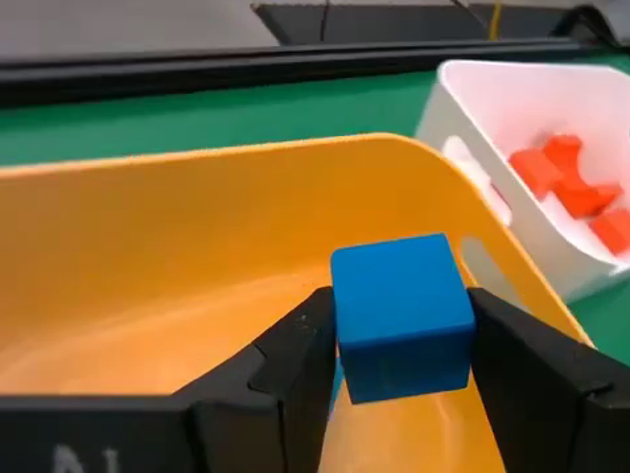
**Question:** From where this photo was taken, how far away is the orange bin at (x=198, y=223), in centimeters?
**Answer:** Close to 17.2 centimeters.

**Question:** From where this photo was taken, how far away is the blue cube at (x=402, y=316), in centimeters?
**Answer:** Close to 9.0 centimeters.

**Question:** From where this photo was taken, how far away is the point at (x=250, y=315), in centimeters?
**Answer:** Close to 20.3 centimeters.

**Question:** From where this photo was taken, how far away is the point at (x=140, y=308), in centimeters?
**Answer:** Close to 18.8 centimeters.

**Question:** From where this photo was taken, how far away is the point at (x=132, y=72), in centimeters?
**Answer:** Close to 26.7 centimeters.

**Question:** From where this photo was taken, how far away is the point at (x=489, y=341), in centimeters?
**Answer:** Close to 8.5 centimeters.

